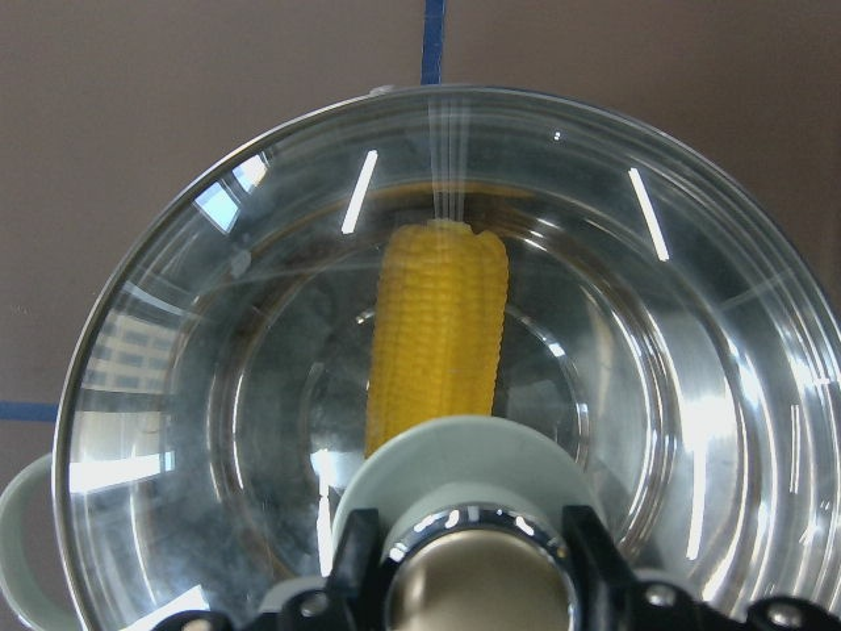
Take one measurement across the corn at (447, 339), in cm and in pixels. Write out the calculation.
Physical size ~ 4.8 cm
Endpoints: (375, 333), (499, 345)
Size in the image = sqrt((499 - 375)**2 + (345 - 333)**2) = 125 px
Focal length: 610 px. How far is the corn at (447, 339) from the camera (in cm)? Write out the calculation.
Depth = focal length * physical size / size in the image = 610 * 4.8 / 125 = 23.4 cm
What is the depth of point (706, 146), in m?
0.312
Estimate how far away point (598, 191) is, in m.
0.204
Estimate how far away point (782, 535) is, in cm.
19.9
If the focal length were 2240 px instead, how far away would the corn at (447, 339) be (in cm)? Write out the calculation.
Depth = focal length * physical size / size in the image = 2240 * 4.8 / 125 = 86.0 cm
